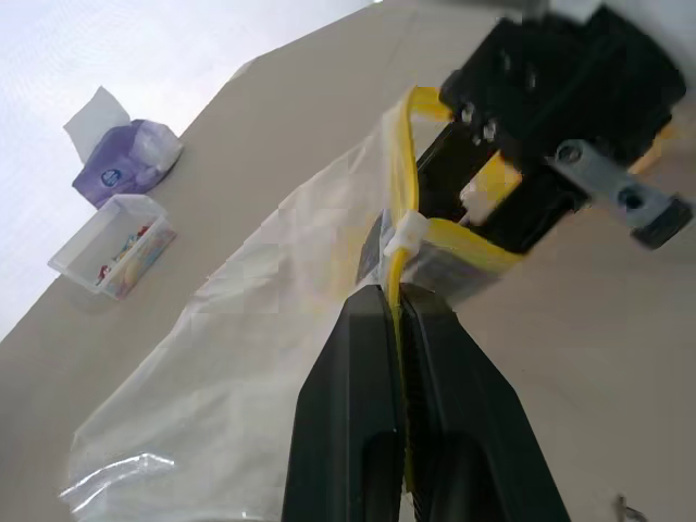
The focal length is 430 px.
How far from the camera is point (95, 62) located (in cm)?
76.0

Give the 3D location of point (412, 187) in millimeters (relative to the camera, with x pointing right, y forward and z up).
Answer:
(16, 106, 19)

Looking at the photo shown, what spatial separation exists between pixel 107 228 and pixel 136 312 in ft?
0.528

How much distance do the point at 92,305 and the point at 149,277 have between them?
84 millimetres

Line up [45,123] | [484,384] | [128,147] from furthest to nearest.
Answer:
1. [45,123]
2. [128,147]
3. [484,384]

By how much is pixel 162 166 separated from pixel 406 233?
57.6cm

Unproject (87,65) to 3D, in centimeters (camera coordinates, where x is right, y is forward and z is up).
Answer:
(-46.0, 75.2, 35.4)

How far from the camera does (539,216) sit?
0.127 metres

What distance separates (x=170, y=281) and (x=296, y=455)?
1.170ft

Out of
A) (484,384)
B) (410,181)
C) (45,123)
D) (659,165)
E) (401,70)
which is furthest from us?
(45,123)

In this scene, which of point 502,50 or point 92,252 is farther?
point 92,252

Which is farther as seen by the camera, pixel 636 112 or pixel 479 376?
pixel 636 112

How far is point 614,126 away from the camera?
114 millimetres

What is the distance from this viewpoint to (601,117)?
0.113m

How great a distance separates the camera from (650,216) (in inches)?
4.37

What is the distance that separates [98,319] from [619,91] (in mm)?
448

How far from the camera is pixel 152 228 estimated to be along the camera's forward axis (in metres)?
0.426

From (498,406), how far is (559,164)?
0.267 ft

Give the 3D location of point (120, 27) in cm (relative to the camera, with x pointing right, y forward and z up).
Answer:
(-42.0, 78.5, 44.0)

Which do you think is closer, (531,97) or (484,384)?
(484,384)

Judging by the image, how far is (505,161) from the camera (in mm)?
127

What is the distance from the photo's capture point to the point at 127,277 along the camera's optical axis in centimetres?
42.0

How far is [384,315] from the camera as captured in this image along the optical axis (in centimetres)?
7.8
